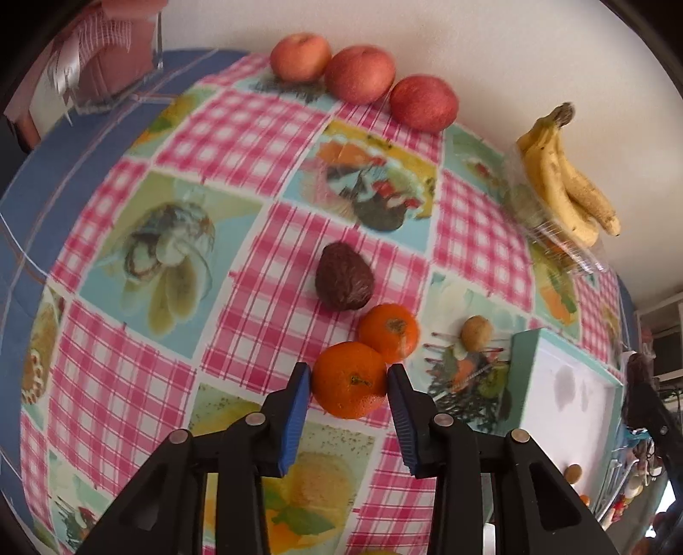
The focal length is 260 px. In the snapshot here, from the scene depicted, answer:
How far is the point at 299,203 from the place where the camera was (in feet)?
0.57

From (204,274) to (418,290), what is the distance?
145mm

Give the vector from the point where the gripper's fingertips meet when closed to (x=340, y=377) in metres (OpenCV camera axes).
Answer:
(-0.002, -0.002, -0.020)

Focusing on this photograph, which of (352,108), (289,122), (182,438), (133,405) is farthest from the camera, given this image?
(352,108)

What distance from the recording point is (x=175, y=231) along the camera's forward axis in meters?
0.15

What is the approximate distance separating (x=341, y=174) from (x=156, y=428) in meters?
0.22

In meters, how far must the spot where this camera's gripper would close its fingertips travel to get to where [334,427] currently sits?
0.04

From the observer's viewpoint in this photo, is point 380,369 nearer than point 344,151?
Yes

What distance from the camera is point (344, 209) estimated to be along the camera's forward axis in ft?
0.60

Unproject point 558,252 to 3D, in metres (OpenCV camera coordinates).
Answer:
(0.268, -0.060, 0.247)

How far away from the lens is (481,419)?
171mm

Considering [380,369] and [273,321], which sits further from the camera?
[273,321]

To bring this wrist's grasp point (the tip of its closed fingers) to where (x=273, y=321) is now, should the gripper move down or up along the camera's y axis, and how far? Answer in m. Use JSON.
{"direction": "up", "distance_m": 0.022}

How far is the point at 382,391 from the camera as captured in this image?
11.5 centimetres

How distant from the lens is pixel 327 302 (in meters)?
0.15

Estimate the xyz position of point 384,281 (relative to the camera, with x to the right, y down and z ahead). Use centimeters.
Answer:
(2.6, -1.3, 17.7)

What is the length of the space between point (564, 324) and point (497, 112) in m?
0.29

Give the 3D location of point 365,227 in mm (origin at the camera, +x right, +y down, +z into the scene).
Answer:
(14, -52, 183)

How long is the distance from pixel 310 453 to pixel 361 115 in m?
0.30

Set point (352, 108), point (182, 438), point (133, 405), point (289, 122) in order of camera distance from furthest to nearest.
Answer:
point (352, 108) > point (289, 122) > point (133, 405) > point (182, 438)

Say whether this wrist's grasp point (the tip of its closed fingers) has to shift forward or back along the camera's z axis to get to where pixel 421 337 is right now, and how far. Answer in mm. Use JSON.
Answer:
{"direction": "forward", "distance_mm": 45}

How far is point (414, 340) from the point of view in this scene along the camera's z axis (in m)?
0.15

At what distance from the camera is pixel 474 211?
0.22 m

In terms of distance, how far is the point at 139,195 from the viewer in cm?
14.5

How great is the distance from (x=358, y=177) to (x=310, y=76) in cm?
16.1

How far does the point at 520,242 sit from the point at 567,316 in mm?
109

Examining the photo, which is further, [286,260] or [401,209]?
[401,209]
